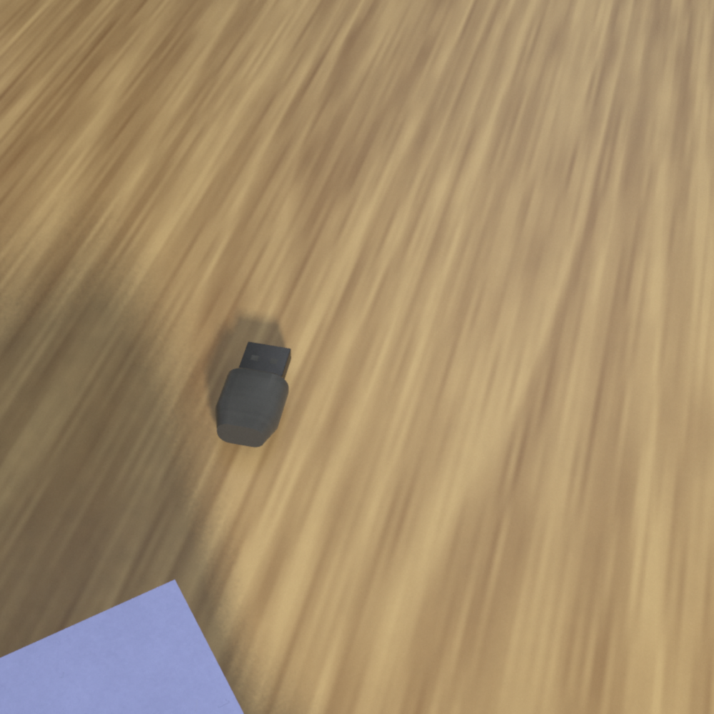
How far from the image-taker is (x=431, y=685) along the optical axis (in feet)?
0.772

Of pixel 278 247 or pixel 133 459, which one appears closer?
pixel 133 459

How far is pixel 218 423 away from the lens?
0.273 meters

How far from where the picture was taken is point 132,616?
176 mm

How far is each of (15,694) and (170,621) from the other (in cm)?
2.6

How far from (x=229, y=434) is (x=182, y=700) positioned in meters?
0.113

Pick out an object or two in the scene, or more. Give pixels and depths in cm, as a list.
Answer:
- plug (253,395): 27.6 cm

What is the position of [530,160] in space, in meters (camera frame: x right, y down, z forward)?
(0.058, -0.066, 0.364)

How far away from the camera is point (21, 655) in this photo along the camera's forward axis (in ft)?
0.560

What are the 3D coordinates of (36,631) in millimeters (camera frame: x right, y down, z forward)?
(-71, 61, 241)

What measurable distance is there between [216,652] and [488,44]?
0.265m

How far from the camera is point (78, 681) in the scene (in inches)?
6.62

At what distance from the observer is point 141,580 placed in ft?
0.822

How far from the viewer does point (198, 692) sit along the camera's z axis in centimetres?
16.8

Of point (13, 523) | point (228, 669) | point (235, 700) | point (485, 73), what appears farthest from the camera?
point (485, 73)

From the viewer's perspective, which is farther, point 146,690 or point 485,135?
point 485,135

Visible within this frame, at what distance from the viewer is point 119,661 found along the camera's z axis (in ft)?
0.560
